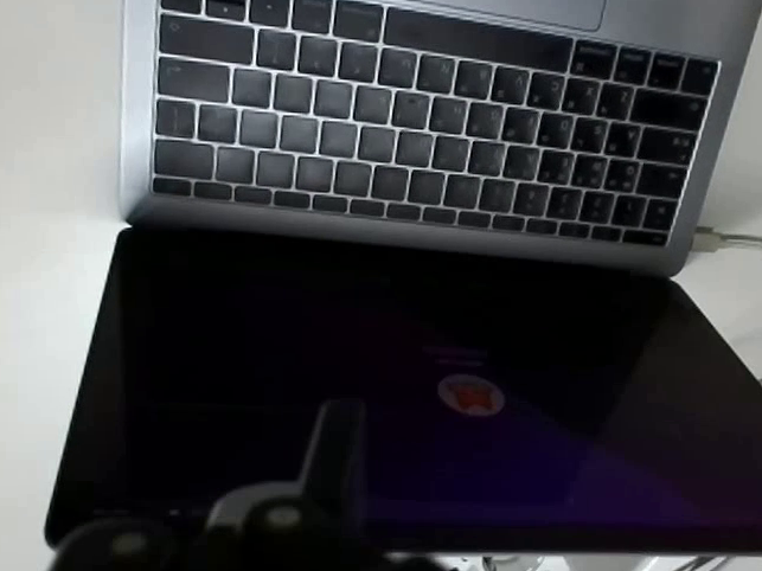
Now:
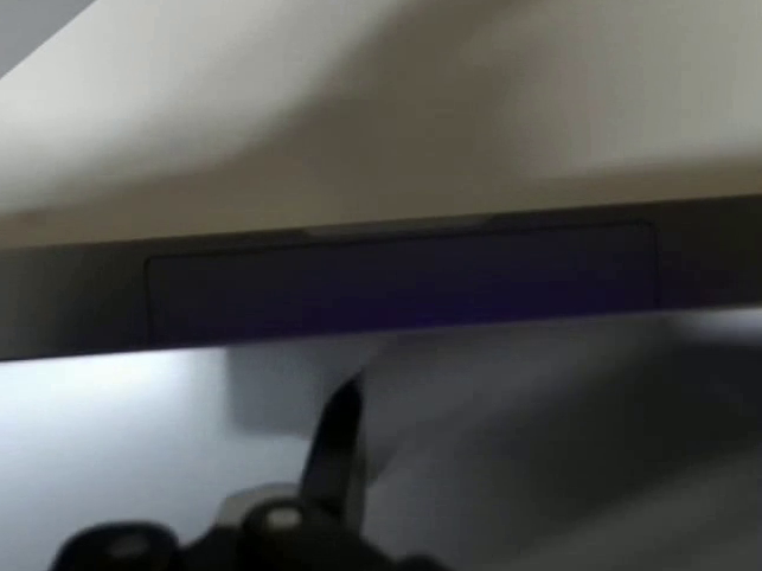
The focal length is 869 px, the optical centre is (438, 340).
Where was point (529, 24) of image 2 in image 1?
out of view
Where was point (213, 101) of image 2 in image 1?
out of view
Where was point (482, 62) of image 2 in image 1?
out of view
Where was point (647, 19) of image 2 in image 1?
out of view
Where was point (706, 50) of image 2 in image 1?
out of view
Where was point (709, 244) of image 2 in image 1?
out of view
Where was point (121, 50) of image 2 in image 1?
out of view
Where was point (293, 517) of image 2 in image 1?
on the gripper
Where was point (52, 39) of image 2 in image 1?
out of view
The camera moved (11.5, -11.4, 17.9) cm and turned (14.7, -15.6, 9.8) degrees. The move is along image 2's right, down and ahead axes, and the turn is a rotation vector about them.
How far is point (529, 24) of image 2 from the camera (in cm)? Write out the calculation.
Match in image 1: out of view, so can't triangulate
Depth by eye ≈ 22.5 cm
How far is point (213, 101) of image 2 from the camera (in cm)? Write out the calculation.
Match in image 1: out of view, so can't triangulate
Depth by eye ≈ 22.8 cm
